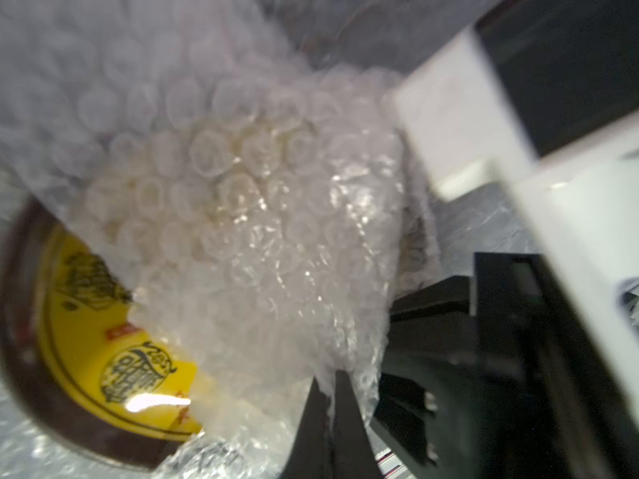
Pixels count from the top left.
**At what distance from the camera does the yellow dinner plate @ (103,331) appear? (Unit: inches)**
3.8

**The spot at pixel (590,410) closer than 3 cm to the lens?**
no

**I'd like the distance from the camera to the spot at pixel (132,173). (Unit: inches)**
3.2

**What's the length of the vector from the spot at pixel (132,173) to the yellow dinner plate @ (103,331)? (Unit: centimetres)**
5.6

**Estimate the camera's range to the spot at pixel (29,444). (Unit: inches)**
4.2

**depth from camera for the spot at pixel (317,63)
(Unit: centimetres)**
9.5

